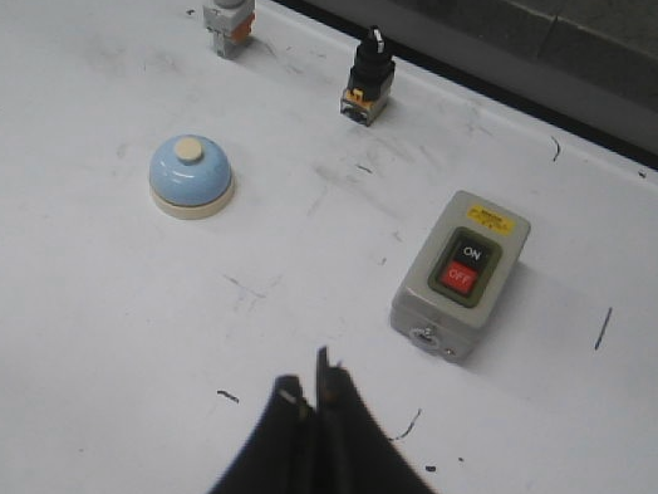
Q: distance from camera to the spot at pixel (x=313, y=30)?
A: 574 millimetres.
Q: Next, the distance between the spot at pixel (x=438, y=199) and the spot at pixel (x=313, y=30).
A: 210 millimetres.
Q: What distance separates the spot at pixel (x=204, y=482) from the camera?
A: 354 millimetres.
